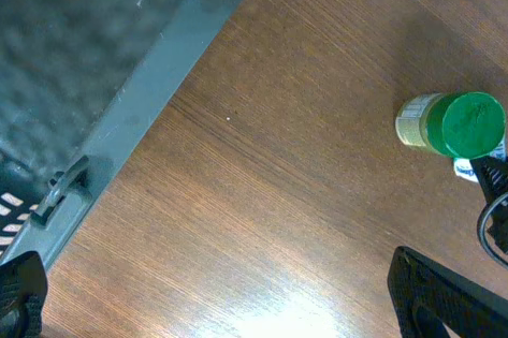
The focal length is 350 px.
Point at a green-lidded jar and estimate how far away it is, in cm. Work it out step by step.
Position in the image: (449, 123)
Edges: (450, 93), (450, 156)
Span in the image = 156 − 93 = 63 px
Real span ≈ 6.2 cm
Distance = focal length × real span / span in the image = 350 × 6.2 / 63 = 34.4 cm
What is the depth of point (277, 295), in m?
0.43
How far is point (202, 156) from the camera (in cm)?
40.9
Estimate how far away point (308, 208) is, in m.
0.42
